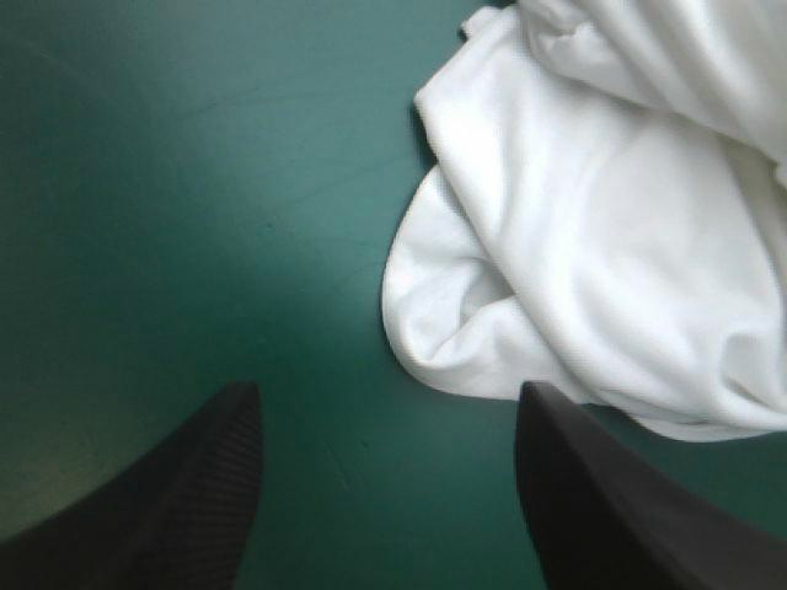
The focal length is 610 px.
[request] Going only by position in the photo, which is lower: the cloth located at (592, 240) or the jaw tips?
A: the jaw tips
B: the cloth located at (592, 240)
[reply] A
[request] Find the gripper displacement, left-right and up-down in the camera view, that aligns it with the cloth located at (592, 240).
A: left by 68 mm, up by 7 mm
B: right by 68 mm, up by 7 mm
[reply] B
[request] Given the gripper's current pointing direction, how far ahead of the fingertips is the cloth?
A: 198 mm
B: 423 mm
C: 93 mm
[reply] C
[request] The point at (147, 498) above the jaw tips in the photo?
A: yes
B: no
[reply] B
